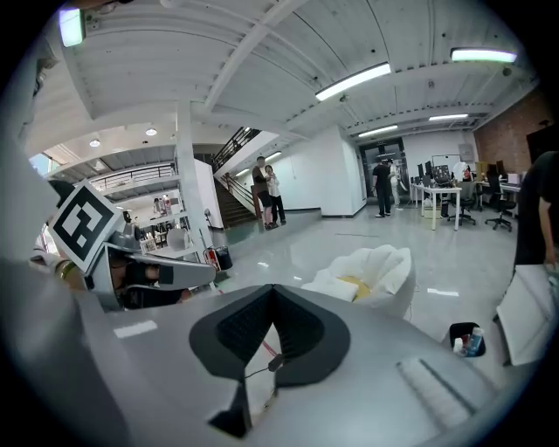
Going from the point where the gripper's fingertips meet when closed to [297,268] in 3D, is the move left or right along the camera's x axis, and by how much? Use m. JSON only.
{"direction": "right", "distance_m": 0.272}

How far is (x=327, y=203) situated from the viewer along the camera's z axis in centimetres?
414.3

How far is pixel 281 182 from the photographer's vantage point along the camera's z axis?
5297mm

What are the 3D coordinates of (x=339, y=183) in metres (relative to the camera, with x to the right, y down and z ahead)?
(1.877, -1.138, 3.744)

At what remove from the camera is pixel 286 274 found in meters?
1.627

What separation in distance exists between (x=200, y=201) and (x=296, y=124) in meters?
2.919

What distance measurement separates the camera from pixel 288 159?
4.802 m

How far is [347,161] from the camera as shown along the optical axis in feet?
11.680

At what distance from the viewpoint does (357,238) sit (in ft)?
7.283

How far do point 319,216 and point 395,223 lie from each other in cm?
224.6

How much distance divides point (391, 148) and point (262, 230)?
5760mm

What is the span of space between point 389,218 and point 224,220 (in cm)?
478.9

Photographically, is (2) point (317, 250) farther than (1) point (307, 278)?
Yes

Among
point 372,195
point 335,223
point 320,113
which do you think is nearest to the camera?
point 320,113

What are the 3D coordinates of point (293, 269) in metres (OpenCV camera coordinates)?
(0.218, 0.662, 1.730)

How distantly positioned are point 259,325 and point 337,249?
223.0 cm

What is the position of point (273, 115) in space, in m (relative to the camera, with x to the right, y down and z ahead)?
(-0.097, -2.490, 2.633)

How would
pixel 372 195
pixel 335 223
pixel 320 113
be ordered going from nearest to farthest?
pixel 320 113 < pixel 335 223 < pixel 372 195

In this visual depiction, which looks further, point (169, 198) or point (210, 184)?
point (210, 184)

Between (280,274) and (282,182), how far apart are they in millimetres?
4278

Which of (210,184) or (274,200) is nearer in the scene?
(274,200)

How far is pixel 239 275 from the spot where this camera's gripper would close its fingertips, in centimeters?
190.6

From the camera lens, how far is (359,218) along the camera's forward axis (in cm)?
341.7

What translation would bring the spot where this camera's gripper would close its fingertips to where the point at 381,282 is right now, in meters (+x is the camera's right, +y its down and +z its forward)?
(0.569, 0.283, 0.465)

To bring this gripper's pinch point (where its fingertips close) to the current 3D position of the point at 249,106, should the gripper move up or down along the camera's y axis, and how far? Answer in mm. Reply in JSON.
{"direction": "up", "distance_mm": 2356}

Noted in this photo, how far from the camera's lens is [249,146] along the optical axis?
4.264m

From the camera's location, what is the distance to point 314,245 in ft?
7.745
